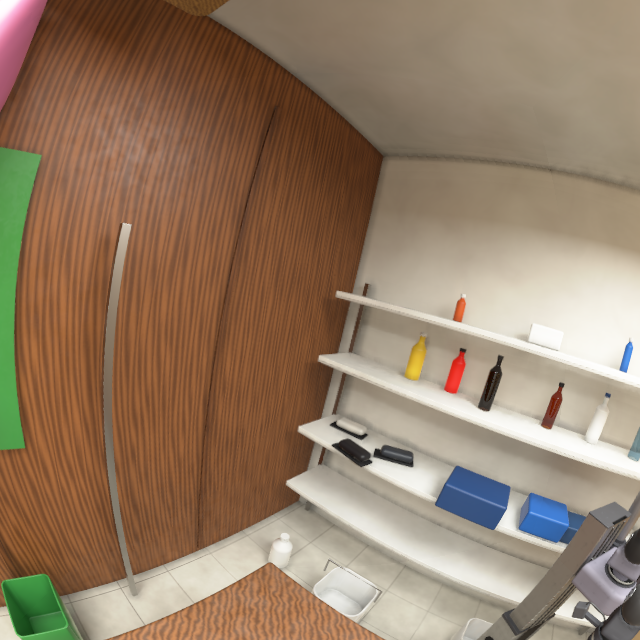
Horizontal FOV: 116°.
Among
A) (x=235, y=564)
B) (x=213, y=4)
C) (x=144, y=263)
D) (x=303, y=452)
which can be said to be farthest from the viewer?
(x=303, y=452)

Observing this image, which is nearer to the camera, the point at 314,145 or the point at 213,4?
the point at 213,4

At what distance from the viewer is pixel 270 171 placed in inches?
47.88

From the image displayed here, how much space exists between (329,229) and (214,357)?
0.884 metres

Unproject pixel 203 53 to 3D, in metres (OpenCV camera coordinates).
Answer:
(-0.420, -0.961, 0.792)

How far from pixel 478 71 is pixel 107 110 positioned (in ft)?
4.118

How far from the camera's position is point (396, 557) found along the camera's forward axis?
64.90 inches

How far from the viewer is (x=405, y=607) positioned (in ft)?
4.062

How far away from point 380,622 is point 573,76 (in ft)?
8.438

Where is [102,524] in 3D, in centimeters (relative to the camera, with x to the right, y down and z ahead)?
(-93.2, 87.6, 91.8)

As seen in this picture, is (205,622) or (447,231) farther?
(447,231)

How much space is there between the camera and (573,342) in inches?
46.58

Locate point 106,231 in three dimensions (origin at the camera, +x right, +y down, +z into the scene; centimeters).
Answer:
(-65.4, -27.1, 78.4)

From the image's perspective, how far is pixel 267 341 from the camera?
4.856 ft

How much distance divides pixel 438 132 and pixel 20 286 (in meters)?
1.856

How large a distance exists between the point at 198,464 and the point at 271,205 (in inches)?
48.41

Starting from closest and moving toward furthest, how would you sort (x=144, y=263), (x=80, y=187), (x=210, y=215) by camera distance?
(x=80, y=187), (x=144, y=263), (x=210, y=215)

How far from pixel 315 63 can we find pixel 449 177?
99.2 centimetres

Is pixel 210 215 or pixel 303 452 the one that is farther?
pixel 303 452

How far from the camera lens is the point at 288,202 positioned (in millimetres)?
1347

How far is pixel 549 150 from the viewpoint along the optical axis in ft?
3.531

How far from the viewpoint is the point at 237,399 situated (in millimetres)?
1416

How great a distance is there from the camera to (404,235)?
1.760 meters
